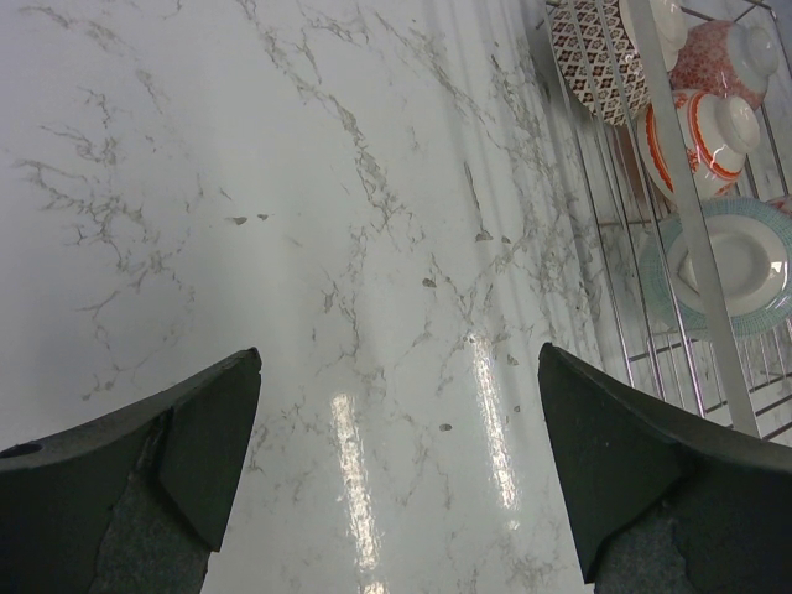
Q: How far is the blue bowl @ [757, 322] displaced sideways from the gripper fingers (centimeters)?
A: 24.9 centimeters right.
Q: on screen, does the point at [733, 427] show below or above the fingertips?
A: Below.
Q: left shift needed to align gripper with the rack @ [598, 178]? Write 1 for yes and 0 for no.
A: 0
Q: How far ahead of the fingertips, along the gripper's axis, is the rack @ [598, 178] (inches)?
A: 10.9 inches.
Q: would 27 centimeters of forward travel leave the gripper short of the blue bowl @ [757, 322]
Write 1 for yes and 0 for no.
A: 0
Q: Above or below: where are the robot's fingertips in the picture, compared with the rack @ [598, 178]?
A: Below.
